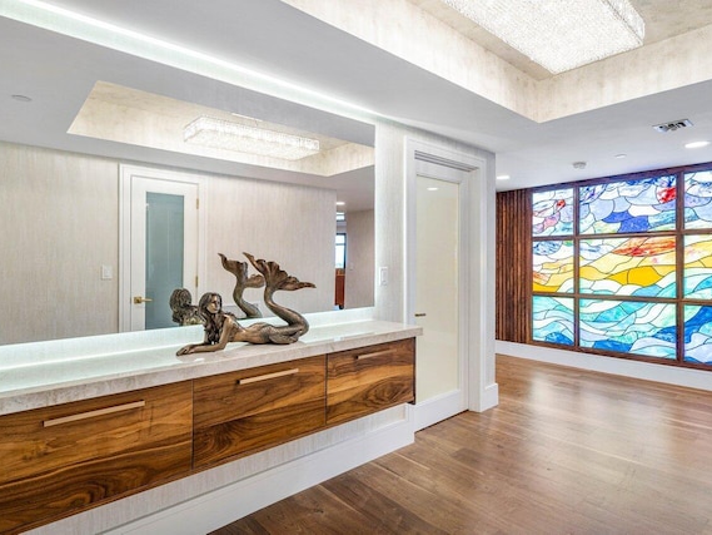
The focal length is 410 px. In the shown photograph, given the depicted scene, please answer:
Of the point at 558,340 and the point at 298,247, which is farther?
the point at 558,340

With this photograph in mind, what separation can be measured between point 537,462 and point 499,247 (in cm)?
392

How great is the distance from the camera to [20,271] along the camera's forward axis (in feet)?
5.26

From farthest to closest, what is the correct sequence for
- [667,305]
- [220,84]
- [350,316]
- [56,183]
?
[667,305] > [350,316] > [220,84] > [56,183]

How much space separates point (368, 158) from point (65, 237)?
182 centimetres

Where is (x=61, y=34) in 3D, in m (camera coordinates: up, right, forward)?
(0.92, -1.16, 1.62)

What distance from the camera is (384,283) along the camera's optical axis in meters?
2.95

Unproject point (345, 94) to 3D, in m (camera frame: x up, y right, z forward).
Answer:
(1.02, -0.06, 2.42)

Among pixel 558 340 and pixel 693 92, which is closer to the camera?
pixel 693 92

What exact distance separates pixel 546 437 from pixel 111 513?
9.45ft

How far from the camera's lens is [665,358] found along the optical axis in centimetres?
464

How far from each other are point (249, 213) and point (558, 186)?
190 inches

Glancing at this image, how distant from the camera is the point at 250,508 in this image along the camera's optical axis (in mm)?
2228

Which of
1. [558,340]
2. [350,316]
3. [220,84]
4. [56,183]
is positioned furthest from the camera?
[558,340]

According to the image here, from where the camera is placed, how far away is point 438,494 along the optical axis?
2396 millimetres

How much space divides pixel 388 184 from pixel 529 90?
47.3 inches

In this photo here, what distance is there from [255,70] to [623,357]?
16.9ft

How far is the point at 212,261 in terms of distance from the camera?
2083 millimetres

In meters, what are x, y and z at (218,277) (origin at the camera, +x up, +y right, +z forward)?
(-0.05, -0.70, 2.10)

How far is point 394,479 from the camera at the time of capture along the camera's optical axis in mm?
2564

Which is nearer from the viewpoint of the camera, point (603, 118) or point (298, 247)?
point (298, 247)

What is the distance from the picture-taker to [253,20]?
1646mm

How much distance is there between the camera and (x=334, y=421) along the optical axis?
7.00 feet
